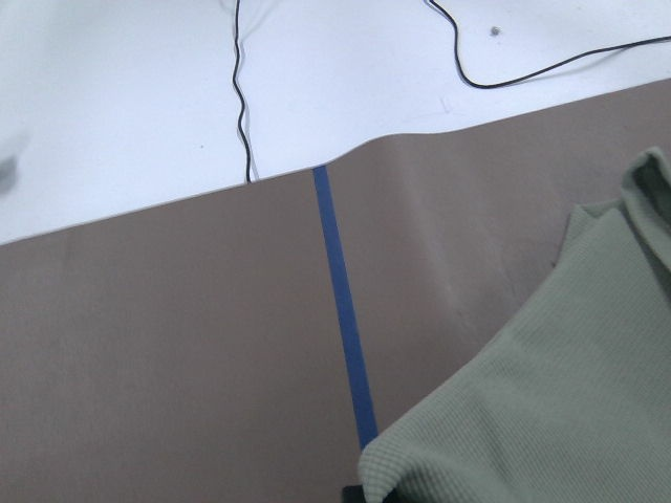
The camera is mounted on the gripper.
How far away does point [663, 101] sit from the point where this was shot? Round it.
about 31 centimetres

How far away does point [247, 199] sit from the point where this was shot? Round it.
about 35 centimetres

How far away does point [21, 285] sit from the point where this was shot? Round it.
about 36 centimetres

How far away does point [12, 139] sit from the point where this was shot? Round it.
about 57 centimetres

